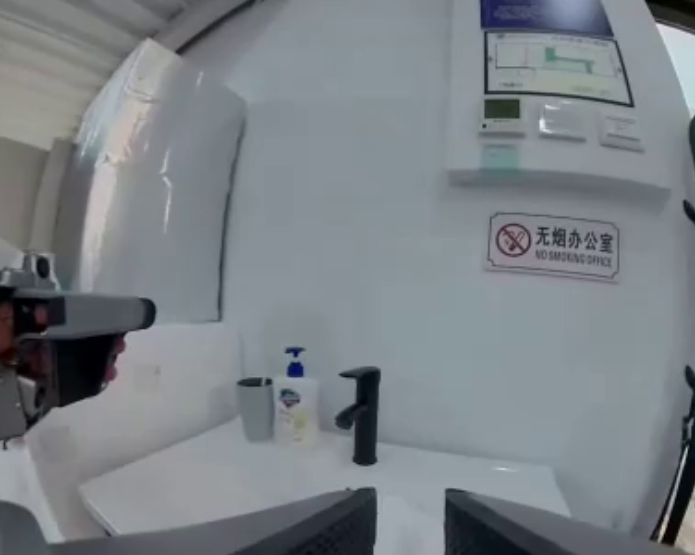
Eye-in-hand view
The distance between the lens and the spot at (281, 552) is five centimetres.
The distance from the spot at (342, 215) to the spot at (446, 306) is thirty-one centimetres.
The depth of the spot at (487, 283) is forty-eight centimetres.
